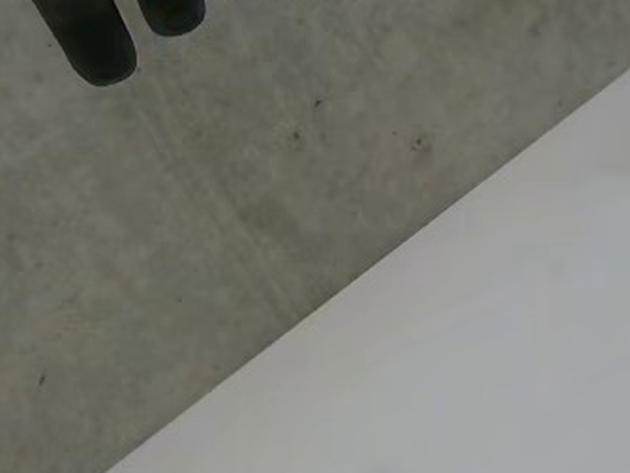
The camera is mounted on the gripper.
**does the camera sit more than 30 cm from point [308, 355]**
yes

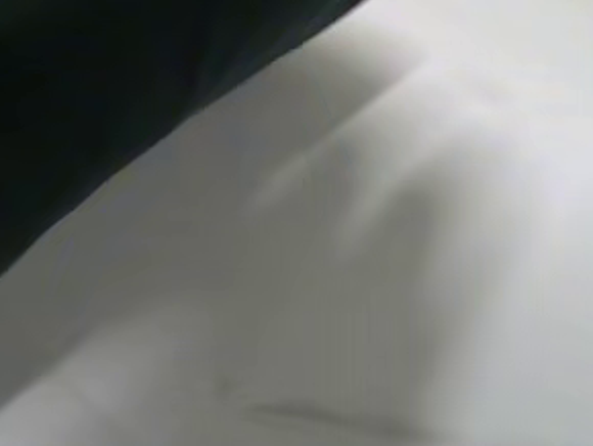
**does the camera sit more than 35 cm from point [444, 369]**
no

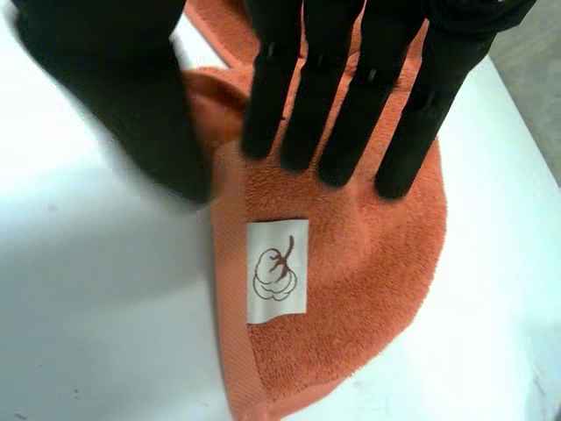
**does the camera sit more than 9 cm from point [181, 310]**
yes

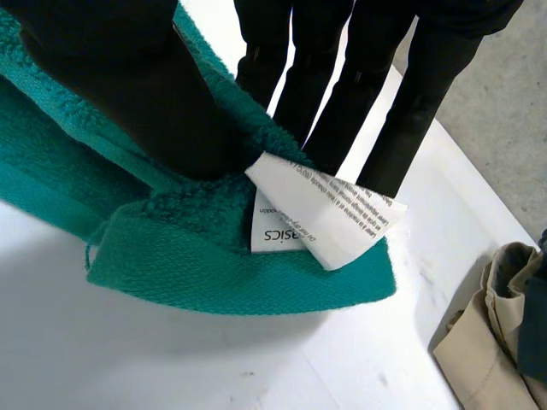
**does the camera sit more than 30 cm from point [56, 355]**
no

